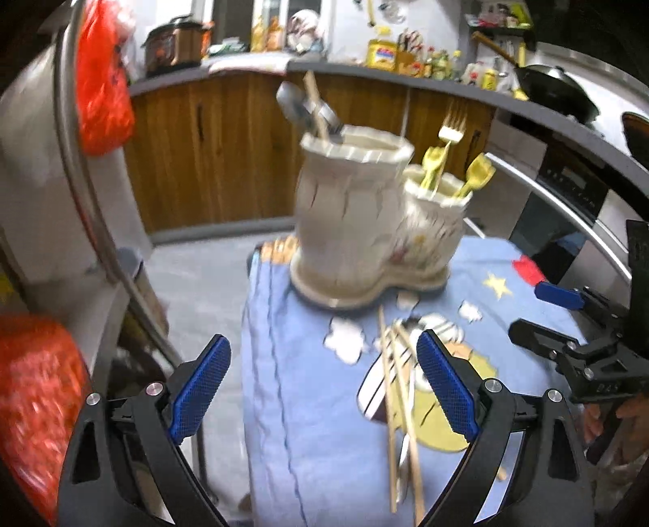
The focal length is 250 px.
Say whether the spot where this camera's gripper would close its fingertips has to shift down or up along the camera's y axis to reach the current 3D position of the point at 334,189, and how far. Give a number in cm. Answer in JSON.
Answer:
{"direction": "up", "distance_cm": 8.7}

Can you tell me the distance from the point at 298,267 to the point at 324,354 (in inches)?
3.55

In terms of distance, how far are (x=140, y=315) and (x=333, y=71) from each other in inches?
37.27

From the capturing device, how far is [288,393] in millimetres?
174

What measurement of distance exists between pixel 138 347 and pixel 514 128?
1.12 metres

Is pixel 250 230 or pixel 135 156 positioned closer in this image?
pixel 135 156

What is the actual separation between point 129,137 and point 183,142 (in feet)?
0.84

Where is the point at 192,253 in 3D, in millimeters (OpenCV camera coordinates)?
(-608, -65, 1035)

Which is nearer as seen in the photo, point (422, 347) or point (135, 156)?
point (422, 347)

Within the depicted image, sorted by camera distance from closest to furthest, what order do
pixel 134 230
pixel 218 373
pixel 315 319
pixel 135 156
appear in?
1. pixel 218 373
2. pixel 315 319
3. pixel 135 156
4. pixel 134 230

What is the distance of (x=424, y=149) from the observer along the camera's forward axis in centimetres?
83.0

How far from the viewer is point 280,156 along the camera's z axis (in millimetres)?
926

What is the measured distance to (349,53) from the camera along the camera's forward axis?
97.0cm

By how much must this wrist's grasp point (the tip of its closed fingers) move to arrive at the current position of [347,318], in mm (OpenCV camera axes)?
(22, 13, 104)

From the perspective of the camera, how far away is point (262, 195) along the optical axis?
3.363 ft

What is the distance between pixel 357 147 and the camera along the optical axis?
0.20 metres

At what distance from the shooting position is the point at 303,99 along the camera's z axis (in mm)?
164

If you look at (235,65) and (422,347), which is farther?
(235,65)

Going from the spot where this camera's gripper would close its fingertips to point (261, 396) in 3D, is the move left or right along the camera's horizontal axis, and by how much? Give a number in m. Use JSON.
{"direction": "left", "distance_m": 0.049}

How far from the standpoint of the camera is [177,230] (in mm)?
1024

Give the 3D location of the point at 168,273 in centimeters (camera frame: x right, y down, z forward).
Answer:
(-68.2, 2.3, 93.9)

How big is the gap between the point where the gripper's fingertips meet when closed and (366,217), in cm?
8.4

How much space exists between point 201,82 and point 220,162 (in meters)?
0.35

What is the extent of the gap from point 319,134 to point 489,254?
31.3 centimetres

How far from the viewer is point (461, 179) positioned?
0.67 metres

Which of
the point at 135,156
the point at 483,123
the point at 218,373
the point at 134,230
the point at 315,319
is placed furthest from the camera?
the point at 134,230

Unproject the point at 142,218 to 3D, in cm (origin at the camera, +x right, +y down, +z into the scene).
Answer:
(-84.8, -23.0, 91.9)
